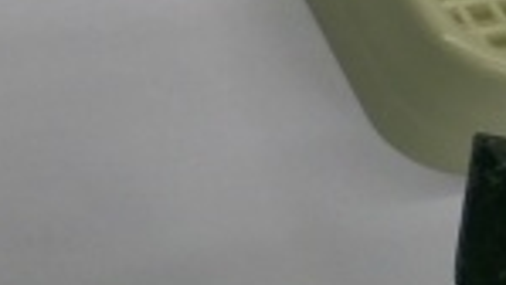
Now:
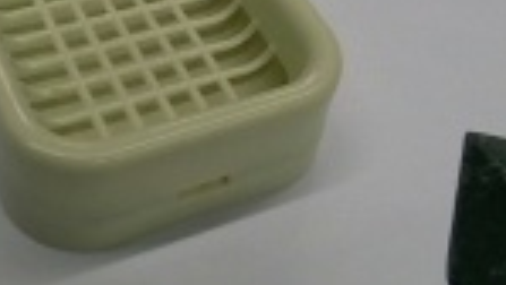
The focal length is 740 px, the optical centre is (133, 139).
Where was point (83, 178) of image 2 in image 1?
[503, 91]
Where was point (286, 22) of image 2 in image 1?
out of view
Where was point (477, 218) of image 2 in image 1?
on the gripper
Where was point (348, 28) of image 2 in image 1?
out of view
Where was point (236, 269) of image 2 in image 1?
out of view
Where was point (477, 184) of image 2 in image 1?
on the gripper
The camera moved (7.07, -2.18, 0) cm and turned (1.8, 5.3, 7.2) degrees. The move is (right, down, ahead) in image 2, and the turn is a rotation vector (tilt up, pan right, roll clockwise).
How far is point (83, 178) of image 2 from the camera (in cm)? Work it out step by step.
Match in image 1: (503, 91)
Lens distortion: small
With the camera's turn undone = (503, 91) rotated by (-1.8, -5.3, -7.2) degrees = (413, 76)
Shift in x = 413 - 83 = 330 px
Pixels from centre = 413 - 133 = 280 px
Depth = (focal length * move right - pixels from centre * move ahead) / shift = (740 * 7.07 - 280 * 0) / 330 = (5231.8 - 0) / 330 = 5231.8 / 330 = 15.9 cm
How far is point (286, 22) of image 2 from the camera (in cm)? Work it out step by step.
Match in image 1: out of view, so can't triangulate
Depth by eye: about 18.6 cm
